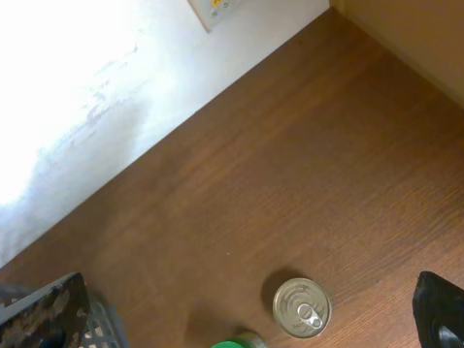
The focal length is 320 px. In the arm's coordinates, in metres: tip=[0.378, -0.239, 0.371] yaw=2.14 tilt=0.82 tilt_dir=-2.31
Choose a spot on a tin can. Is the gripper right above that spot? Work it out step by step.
Tin can: at (302, 305)
Going straight down, the gripper lands at: (329, 290)
Offset right in the image ≈ -0.034 m
Offset up in the image ≈ -0.018 m
Image right, in the arm's axes = (cos(yaw), sin(yaw)) = (cos(2.14), sin(2.14)) = (-0.539, 0.842)
Image up, in the arm's axes = (-sin(yaw), cos(yaw)) = (-0.842, -0.539)
Move = offset right * image right + offset up * image up = -0.034 * (-0.539, 0.842) + (-0.018) * (-0.842, -0.539) = (0.033, -0.019) m
New position = tip + move = (0.378, -0.239) + (0.033, -0.019) = (0.411, -0.258) m
Distance to move = sqrt(0.033^2 + (-0.019)^2) = 0.038 m
Lined up (within 0.02 m)? 0.038 >= 0.02, so no
